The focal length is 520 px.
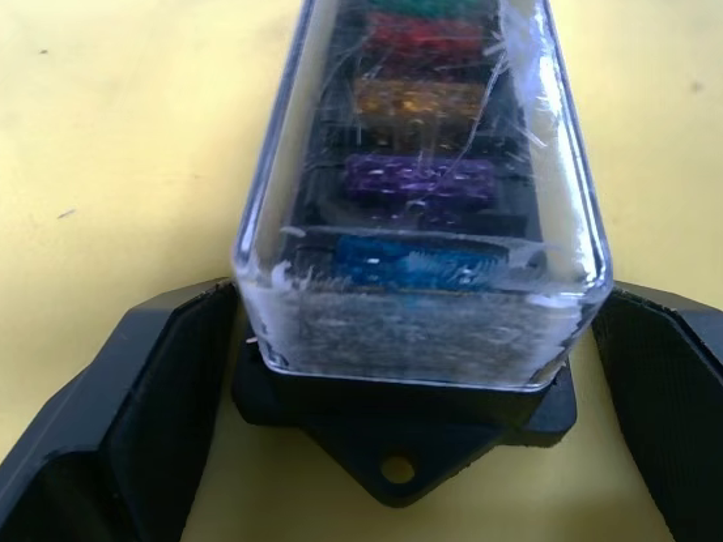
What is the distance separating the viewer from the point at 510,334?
66 mm

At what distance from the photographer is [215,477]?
3.48 inches

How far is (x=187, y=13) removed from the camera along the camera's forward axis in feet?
0.513

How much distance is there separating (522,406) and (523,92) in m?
0.050

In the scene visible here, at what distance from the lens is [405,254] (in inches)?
2.53

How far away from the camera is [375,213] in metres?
0.070

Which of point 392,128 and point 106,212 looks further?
point 106,212

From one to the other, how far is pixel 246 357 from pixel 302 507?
27 mm

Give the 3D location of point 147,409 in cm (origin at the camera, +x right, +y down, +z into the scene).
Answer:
(-2.6, 1.7, 6.4)

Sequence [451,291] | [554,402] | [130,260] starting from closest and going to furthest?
[451,291], [554,402], [130,260]

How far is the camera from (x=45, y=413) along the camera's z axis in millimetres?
61

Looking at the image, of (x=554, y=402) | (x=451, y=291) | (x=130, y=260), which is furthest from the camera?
(x=130, y=260)

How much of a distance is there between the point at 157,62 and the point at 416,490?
13.1 cm

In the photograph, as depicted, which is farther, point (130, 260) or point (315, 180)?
point (130, 260)

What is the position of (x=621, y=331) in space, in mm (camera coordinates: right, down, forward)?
(43, 10, 85)

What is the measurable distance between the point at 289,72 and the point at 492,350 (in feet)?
0.188

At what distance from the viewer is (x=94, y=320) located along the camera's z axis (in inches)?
4.01

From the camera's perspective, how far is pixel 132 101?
0.135m

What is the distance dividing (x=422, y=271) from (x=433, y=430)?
31 millimetres

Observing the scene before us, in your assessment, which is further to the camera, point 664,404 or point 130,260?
point 130,260

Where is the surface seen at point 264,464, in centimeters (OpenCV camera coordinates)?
(-1.6, 3.3, 8.9)

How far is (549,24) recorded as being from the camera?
9.4 centimetres

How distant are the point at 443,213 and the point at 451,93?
0.027 meters
